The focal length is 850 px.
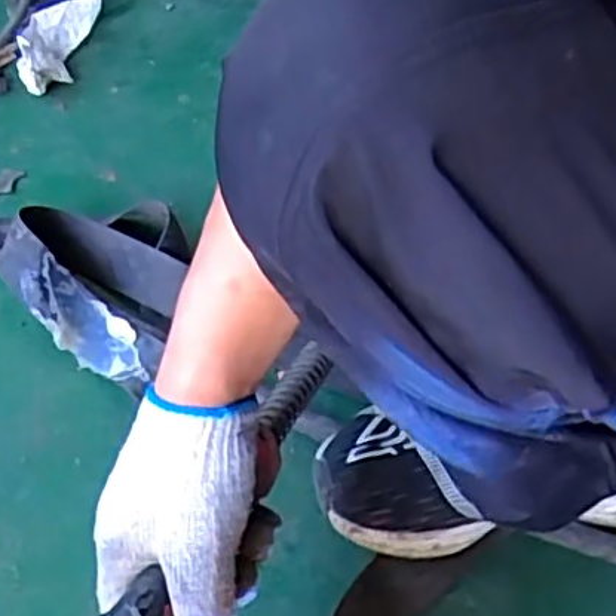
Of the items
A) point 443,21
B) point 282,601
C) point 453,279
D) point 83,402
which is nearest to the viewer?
point 443,21

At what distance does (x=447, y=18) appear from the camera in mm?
254

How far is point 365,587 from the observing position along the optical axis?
60.3cm

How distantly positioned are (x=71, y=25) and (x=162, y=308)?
1.263 feet

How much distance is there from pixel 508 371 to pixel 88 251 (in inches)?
19.33

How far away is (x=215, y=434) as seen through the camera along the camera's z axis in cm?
43.8

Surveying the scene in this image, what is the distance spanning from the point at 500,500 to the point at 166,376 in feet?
0.713

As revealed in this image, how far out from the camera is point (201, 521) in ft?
1.399

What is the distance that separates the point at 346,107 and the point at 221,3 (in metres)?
0.818

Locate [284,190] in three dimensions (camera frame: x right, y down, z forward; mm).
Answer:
(-8, -39, 281)

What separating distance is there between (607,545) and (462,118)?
482mm

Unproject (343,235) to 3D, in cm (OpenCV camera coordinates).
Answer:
(1.2, -2.5, 28.8)

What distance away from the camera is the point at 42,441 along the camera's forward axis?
63.4 centimetres

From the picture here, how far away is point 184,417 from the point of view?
436mm

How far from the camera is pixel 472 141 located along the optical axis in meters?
0.259

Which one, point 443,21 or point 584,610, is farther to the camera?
point 584,610

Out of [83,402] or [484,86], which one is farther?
[83,402]

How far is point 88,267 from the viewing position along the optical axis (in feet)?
2.320

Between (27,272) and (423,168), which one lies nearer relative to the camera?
(423,168)

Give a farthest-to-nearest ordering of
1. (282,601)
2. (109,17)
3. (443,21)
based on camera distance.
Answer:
1. (109,17)
2. (282,601)
3. (443,21)

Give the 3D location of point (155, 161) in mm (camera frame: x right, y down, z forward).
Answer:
(-150, -145, 822)

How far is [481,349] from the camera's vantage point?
297 millimetres

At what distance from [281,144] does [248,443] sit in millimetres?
220
